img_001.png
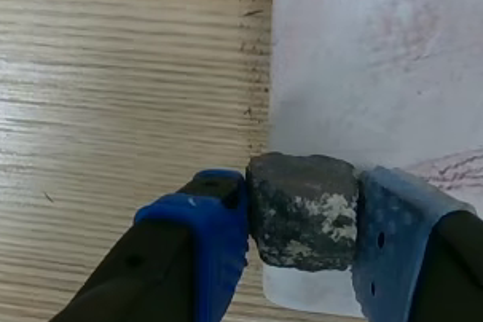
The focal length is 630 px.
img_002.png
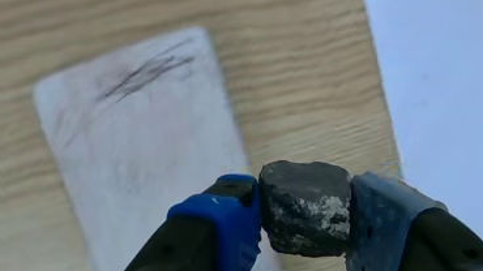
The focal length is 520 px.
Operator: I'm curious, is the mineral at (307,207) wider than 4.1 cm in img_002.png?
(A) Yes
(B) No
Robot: B
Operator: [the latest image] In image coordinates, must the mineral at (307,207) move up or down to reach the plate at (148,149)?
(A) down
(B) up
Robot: B
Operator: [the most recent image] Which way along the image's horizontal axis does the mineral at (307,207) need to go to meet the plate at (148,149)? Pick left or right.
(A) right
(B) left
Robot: B
